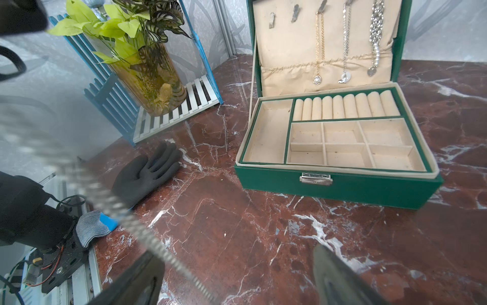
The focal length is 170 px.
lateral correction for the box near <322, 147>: 11.9 centimeters right
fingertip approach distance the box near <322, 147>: 16.2 centimeters
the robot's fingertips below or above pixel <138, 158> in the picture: below
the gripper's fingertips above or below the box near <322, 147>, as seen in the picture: below
